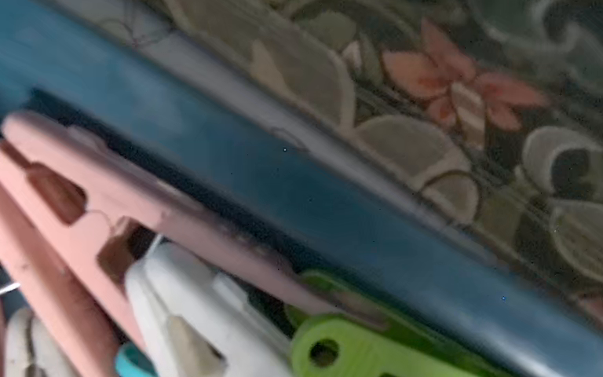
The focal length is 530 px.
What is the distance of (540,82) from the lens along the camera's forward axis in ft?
0.270

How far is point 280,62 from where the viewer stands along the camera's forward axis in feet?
0.338

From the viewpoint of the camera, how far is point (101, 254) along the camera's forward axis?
9.5 cm

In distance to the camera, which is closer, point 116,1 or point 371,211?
point 371,211

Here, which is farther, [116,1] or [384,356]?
[116,1]

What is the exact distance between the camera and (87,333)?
0.319ft

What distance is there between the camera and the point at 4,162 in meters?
0.095

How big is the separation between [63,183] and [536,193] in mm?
88

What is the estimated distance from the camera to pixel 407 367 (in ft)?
0.290

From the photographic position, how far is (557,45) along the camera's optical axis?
0.070 metres

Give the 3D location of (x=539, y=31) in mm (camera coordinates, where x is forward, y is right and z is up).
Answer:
(69, 28, 17)

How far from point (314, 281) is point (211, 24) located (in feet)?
0.157

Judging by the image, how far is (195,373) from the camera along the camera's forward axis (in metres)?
0.093

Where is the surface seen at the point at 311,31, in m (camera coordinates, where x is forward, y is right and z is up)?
(0.104, 0.001, 0.026)

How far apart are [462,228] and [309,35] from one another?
4.4cm

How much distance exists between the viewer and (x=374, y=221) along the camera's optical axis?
8.9 centimetres

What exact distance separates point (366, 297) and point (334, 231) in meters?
0.014

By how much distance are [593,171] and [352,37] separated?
4.7cm

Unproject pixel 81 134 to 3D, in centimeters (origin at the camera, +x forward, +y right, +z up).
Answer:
(9.8, -4.1, 0.9)
